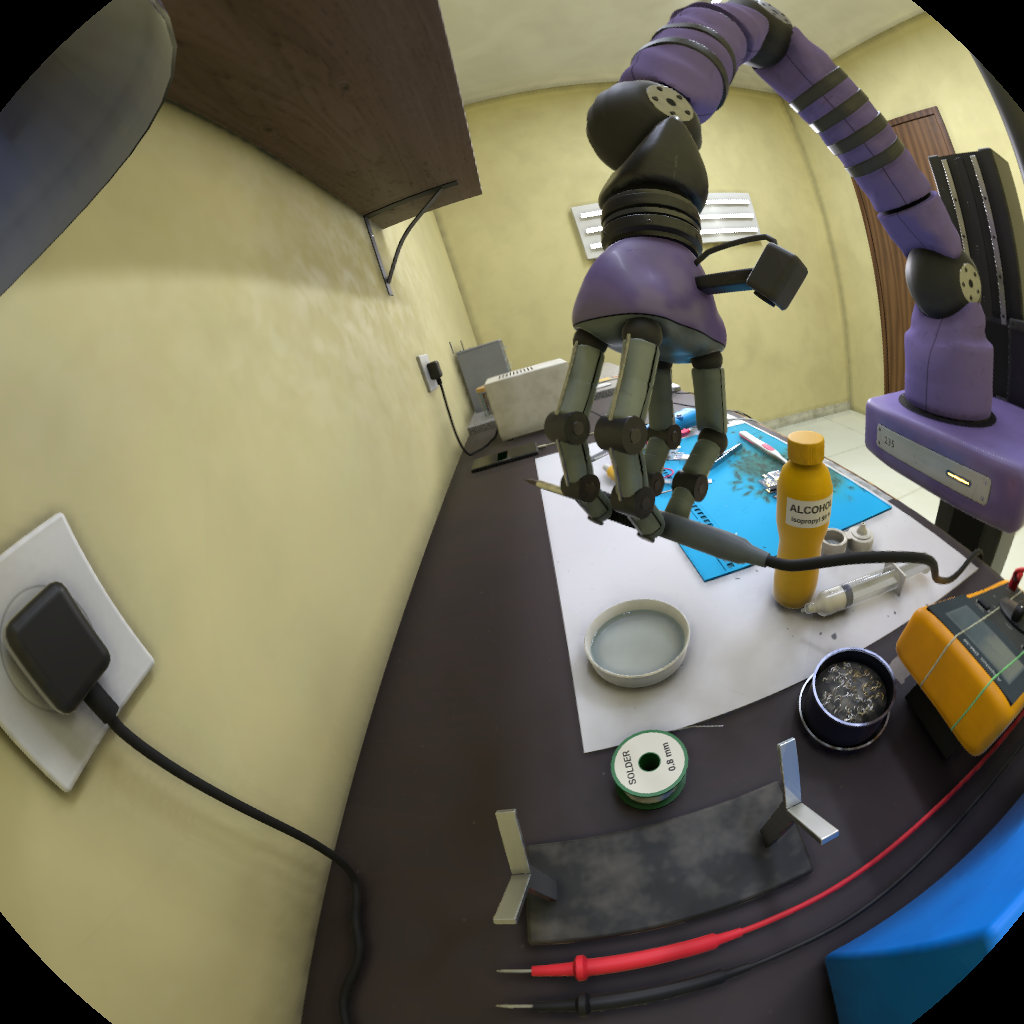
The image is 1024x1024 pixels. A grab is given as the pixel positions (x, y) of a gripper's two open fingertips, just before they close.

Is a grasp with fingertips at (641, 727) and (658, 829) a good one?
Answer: Yes

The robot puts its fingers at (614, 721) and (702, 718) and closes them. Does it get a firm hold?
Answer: No

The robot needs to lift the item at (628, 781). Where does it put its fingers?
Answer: [[596, 781], [703, 766]]

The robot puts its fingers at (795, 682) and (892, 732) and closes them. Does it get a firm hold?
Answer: Yes

